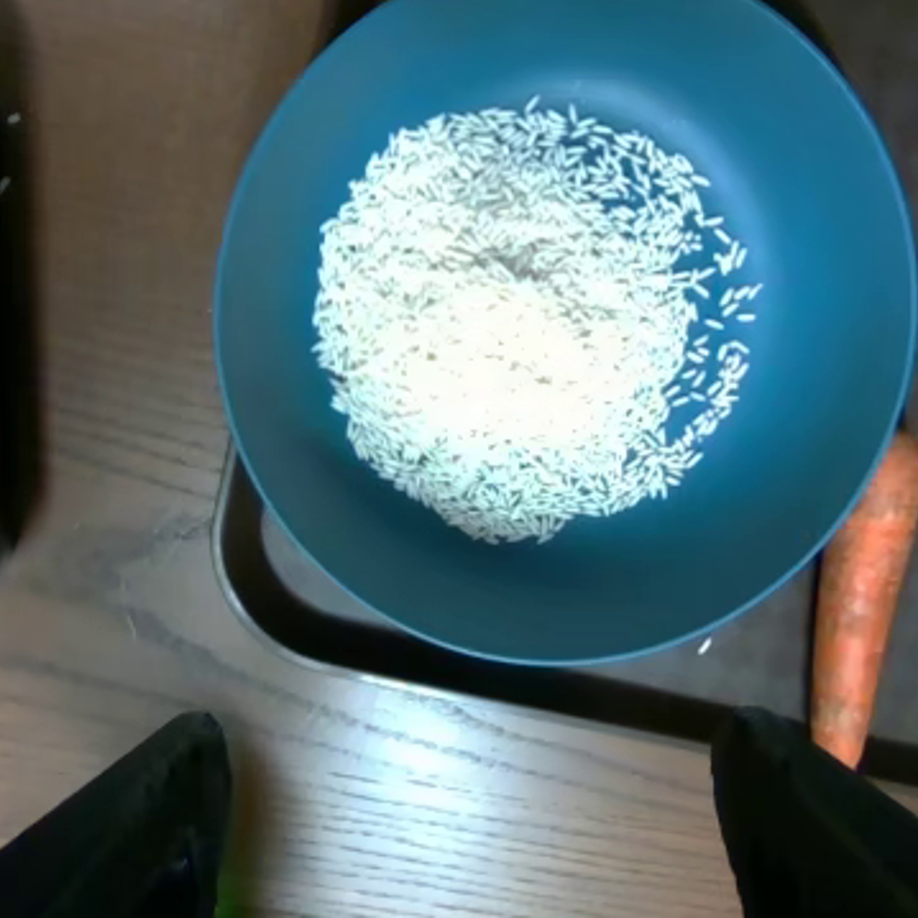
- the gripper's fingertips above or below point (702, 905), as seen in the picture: above
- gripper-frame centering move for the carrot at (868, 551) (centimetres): right by 13.4 / down by 7.9
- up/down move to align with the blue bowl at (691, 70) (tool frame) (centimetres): up by 6.8
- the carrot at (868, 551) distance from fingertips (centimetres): 22.9
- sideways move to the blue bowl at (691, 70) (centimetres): right by 6.6
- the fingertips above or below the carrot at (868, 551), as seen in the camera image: below
